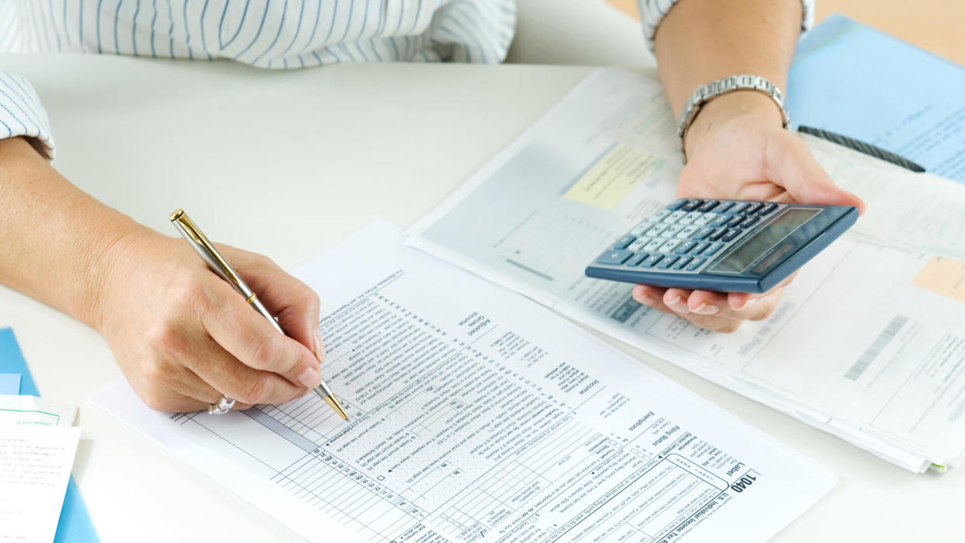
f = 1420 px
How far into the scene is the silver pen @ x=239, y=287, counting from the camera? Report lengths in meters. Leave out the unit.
0.692
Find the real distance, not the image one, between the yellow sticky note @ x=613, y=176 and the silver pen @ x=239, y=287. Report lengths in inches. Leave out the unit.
10.3
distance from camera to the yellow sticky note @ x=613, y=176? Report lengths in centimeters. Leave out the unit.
85.2
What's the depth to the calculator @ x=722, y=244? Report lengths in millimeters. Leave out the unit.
733
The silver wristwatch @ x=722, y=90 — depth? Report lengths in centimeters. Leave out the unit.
85.7
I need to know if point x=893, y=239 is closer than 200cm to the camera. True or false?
True
